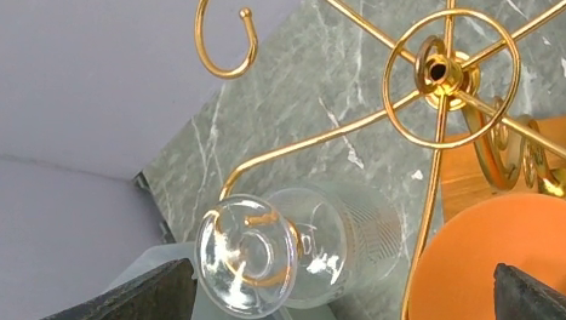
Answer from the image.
Operator: which is nearer, the spot at pixel [103, 257] or the spot at pixel [245, 223]
Robot: spot at pixel [245, 223]
Operator: I'd like the distance from the camera to the spot at pixel [87, 107]. Give it in centimetres. No need to be exact.
Robot: 67
Operator: Estimate the distance between the camera and the spot at pixel [175, 123]. Give it in centimetres. No need to be exact.
Robot: 75
Operator: need distance the spot at pixel [87, 107] to the spot at pixel [172, 56]
Give it in centimetres. No need to be exact.
Robot: 12
Operator: I'd like the distance from the camera to the spot at pixel [207, 133]. Give it in centimetres. No need to be exact.
Robot: 72
Operator: How far does the camera sit from the spot at pixel [172, 56]? Give it in centimetres. No need to be exact.
Robot: 66
Operator: Please compute the straight-line distance between the spot at pixel [103, 257] and the spot at pixel [175, 123]. Give it in centimetres. No need to be exact.
Robot: 20
